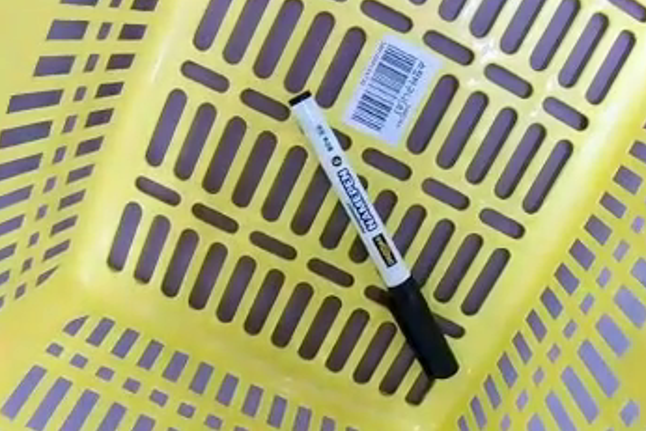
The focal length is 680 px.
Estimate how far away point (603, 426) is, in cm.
21.2
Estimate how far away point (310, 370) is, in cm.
31.0
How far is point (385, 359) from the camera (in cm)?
30.8
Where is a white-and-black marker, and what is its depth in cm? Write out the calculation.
Pixel: (372, 232)
Edges: (300, 96), (446, 378)
Span in the image = √((446 − 300)² + (378 − 96)²) = 318 px
Real span ≈ 13.6 cm
Distance from the camera = focal length × real span / span in the image = 680 × 13.6 / 318 = 29.1 cm
